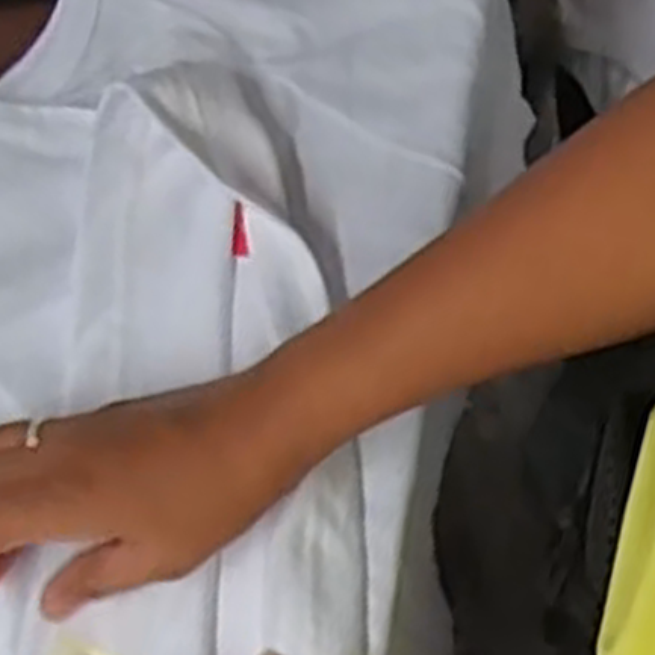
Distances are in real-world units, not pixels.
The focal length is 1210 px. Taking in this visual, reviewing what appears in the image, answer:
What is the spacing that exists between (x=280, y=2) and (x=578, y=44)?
38.1 cm

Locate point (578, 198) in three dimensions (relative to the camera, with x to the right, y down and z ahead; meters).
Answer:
(0.081, -0.041, 0.380)

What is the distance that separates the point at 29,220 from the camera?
1.722ft

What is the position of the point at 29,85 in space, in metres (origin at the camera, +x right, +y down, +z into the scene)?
(-0.128, -0.106, 0.539)

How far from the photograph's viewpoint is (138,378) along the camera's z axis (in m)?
0.514

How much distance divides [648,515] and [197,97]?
0.822ft

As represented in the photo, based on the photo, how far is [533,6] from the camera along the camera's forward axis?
2.933ft

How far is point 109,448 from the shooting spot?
443mm

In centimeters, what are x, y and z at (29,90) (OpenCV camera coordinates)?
(-12.7, -10.4, 53.8)

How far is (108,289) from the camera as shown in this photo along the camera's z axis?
20.36 inches

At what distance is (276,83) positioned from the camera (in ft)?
1.750

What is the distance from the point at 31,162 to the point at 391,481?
0.203 metres

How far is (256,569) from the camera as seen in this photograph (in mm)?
466

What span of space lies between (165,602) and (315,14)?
0.260 meters

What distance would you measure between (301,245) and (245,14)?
12.3 cm

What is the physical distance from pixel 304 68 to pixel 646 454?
245 mm

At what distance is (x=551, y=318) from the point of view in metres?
0.398

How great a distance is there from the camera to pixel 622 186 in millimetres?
370
